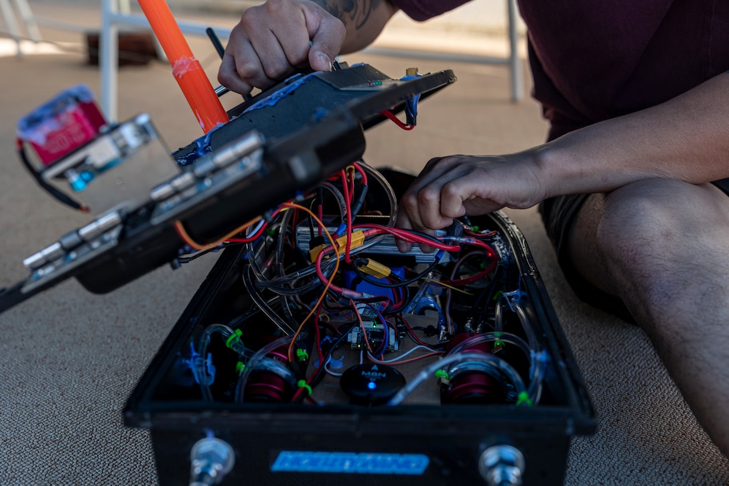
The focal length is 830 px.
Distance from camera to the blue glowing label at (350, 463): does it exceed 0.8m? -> no
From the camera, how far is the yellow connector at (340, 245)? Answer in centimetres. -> 68.6cm
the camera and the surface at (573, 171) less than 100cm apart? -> yes
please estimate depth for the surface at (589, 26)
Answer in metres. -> 0.834m
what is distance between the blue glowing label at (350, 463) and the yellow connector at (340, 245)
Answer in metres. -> 0.196m
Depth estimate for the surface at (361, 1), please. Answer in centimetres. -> 92.4cm
